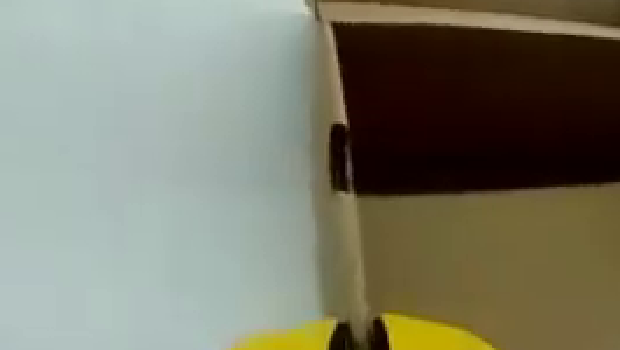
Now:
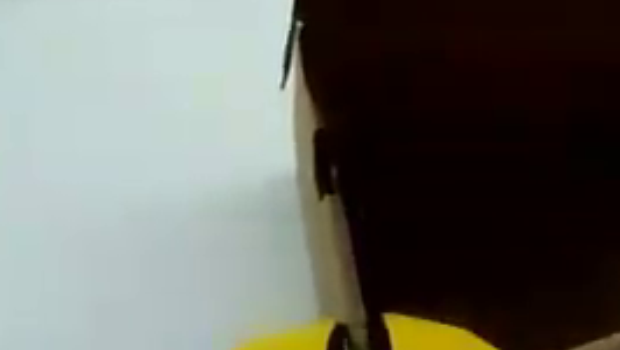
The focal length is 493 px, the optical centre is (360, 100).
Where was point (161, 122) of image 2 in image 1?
[176, 114]
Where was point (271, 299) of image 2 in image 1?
[280, 299]
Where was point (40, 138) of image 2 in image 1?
[52, 125]
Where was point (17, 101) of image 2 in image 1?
[30, 87]
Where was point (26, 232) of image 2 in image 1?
[34, 219]
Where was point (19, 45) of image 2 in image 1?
[35, 31]
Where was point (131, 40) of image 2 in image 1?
[148, 31]
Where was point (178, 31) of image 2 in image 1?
[196, 23]
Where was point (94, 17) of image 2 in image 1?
[111, 6]
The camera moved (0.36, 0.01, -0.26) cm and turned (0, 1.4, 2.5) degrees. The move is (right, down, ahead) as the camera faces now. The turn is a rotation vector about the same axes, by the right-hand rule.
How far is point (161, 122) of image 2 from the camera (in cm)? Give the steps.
Match in image 1: (176, 114)
Lens distortion: too large to triangulate
Depth by eye ≈ 27.9 cm
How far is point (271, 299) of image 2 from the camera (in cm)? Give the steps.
Match in image 1: (280, 299)
Lens distortion: too large to triangulate
Depth by eye ≈ 20.6 cm
